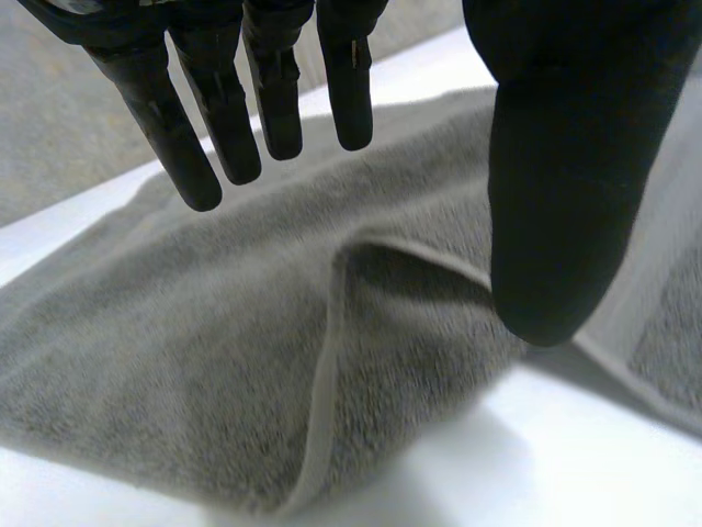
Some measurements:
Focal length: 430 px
**How far off is pixel (15, 215) from whoever took this picture, in m?**
Around 0.549 m.

**How far off is pixel (89, 178) from whoever took this picture, in m?**
Around 0.570 m.

**How far off is pixel (54, 134) from whoever took this picture, in m?**
Around 0.534 m.

**How far off is pixel (54, 91) from whoever took this picture, in m?**
Around 0.517 m.

